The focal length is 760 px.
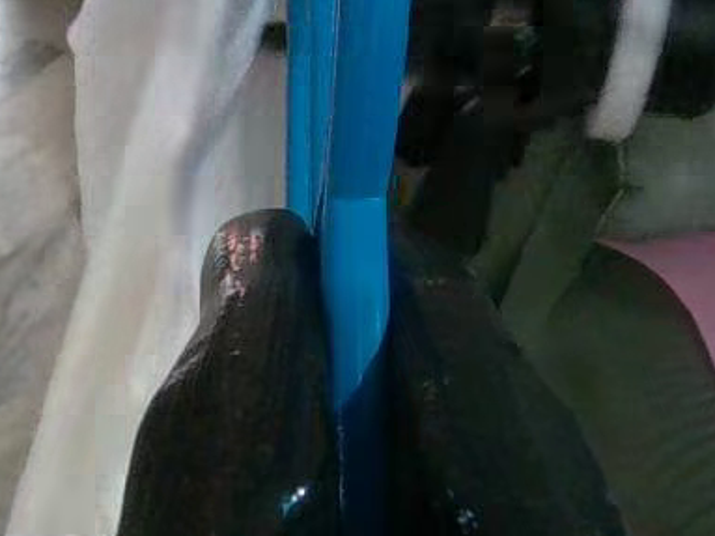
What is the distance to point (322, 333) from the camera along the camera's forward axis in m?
0.071

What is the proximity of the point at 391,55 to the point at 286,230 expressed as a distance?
0.023 meters

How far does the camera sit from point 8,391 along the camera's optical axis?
99.9 centimetres

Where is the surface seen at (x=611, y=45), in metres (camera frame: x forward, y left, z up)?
(0.224, -0.073, 0.065)

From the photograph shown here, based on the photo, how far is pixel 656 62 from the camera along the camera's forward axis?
0.747 ft

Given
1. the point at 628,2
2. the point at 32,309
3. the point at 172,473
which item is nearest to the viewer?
the point at 172,473

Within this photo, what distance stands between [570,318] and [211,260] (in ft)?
3.042

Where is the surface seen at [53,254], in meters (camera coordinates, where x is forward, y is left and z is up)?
(1.214, 0.498, 0.021)

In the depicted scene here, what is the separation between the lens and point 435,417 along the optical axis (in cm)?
6.3

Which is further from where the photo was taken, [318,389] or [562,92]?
[562,92]

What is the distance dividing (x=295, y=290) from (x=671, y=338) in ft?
2.607

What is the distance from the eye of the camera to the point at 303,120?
0.136 meters

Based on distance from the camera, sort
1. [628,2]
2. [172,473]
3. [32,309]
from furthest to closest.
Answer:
[32,309], [628,2], [172,473]

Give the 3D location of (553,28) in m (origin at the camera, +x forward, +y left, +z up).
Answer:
(0.223, -0.057, 0.070)

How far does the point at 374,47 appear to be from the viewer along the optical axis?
0.219ft

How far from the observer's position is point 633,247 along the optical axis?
2.847ft

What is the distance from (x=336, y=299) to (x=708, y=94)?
0.672 feet

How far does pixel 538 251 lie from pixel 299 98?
963 millimetres

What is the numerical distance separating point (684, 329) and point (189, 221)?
0.705 m

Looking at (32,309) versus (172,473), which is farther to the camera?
(32,309)

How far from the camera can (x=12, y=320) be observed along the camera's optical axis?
108.8 cm

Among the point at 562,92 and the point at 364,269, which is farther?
the point at 562,92

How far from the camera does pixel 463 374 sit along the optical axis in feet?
0.216
